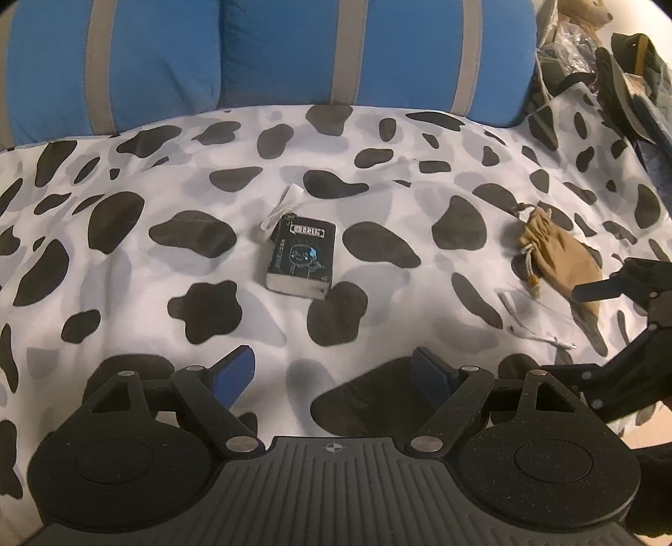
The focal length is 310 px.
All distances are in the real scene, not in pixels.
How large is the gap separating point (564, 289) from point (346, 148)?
0.33 meters

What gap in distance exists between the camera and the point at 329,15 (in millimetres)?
334

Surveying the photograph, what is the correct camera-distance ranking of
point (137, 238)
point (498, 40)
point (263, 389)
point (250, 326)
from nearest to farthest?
point (263, 389) < point (250, 326) < point (137, 238) < point (498, 40)

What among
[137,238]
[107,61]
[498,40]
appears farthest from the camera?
[498,40]

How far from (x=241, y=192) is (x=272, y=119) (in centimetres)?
16.8

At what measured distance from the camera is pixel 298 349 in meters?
0.22

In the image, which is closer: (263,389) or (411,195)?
(263,389)

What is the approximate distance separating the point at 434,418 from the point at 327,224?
0.732 ft

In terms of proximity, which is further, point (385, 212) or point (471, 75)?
point (471, 75)

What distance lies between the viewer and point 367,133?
417mm

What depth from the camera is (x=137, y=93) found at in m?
0.33

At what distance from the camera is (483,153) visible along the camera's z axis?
40.6cm

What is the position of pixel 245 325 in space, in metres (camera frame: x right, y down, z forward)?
(-0.065, 0.033, 0.223)

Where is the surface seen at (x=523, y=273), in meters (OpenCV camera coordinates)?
(0.206, -0.008, 0.292)

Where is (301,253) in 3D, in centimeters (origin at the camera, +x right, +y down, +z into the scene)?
(-2.5, -2.1, 24.6)

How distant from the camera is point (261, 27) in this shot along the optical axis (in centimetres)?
33.5

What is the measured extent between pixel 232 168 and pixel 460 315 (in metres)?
0.28

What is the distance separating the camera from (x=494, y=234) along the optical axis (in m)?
0.32

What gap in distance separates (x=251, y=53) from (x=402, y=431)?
503 mm

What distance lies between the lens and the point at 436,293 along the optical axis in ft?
0.87

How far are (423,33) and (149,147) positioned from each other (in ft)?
1.49

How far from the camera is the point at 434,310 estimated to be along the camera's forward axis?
0.834 ft

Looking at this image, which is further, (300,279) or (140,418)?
(300,279)
